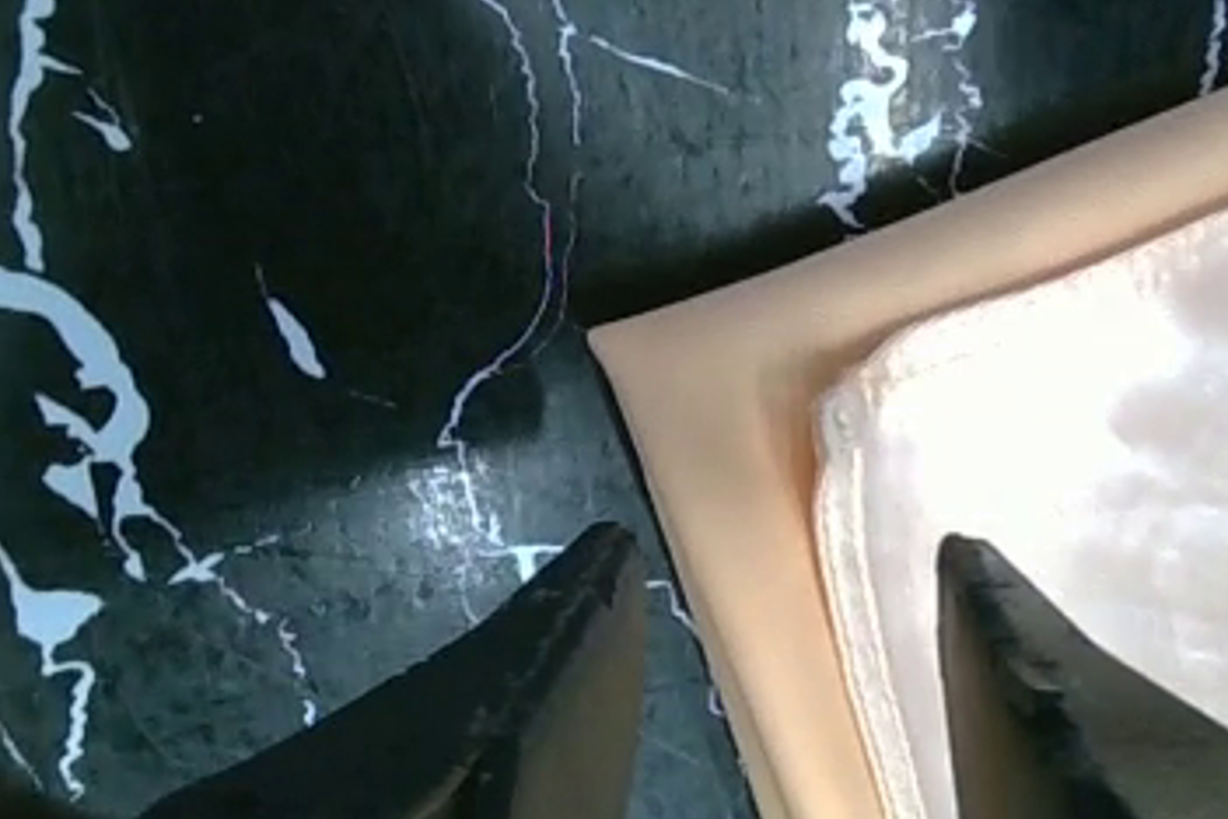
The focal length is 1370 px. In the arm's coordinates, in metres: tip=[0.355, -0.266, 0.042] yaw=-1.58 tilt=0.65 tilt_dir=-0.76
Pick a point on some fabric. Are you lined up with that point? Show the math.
Fabric: pixel (722, 376)
Going straight down, the gripper lands at: (736, 502)
Error right in the image ≈ -0.001 m
Error up in the image ≈ 0.016 m
Image right, in the arm's axes = (cos(yaw), sin(yaw)) = (cos(-1.58), sin(-1.58)) = (-0.009, -1.000)
Image up, in the arm's axes = (-sin(yaw), cos(yaw)) = (1.000, -0.009)
Move = error right · image right + error up · image up = -0.001 · (-0.009, -1.000) + 0.016 · (1.000, -0.009) = (0.016, 0.001) m
New position = tip + move = (0.355, -0.266) + (0.016, 0.001) = (0.371, -0.265) m
Distance to move = √(0.016² + 0.001²) = 0.016 m
Lined up (within 0.02 m)? 0.016 < 0.02, so yes
